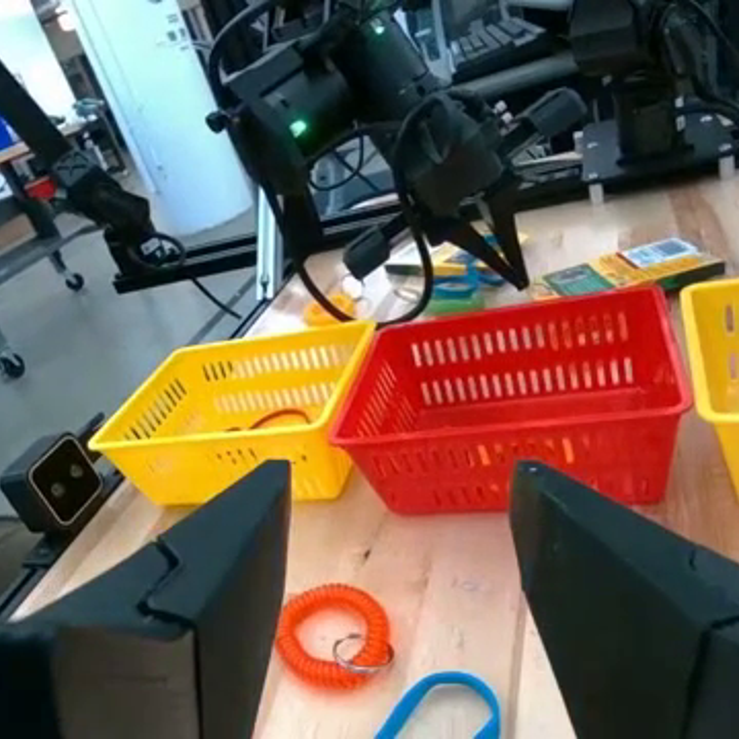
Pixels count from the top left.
[request] To look directly at the red tray at (545, 380), should a person facing the camera head-on turn right or left?
[reply] left
[request] Which side should I shove the red tray at (545, 380) from, left or right, so it slides out of the frame across the closer side edge?
[reply] left
